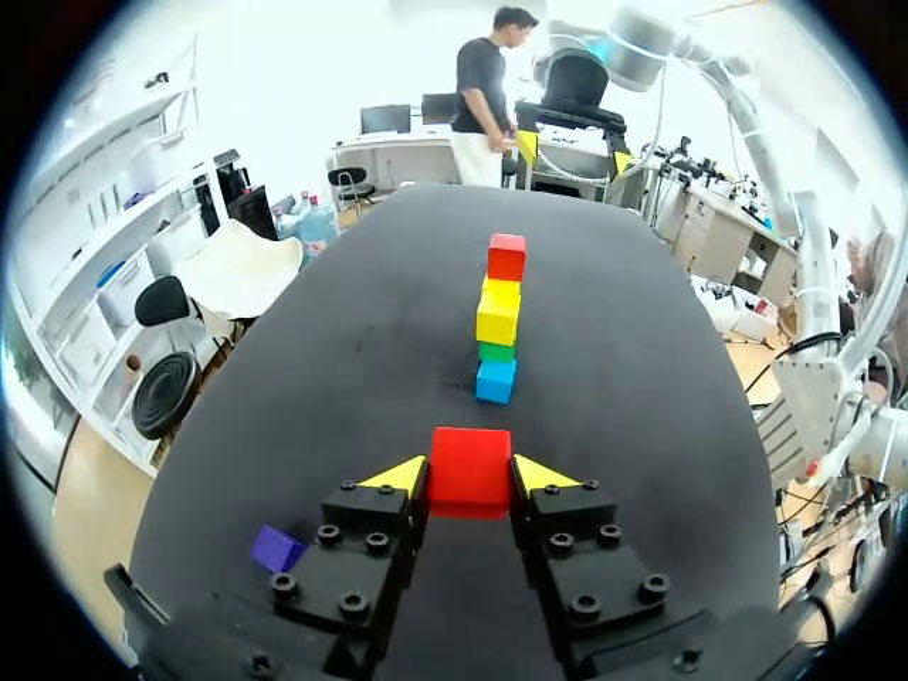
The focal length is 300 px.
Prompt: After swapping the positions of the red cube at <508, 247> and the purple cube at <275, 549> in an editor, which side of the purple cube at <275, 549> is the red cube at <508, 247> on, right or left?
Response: left

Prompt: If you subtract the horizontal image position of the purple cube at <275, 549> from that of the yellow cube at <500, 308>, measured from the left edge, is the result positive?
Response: yes

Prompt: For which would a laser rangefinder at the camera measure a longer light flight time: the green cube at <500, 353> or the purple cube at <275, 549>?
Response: the green cube

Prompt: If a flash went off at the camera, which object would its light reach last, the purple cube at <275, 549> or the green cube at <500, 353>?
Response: the green cube

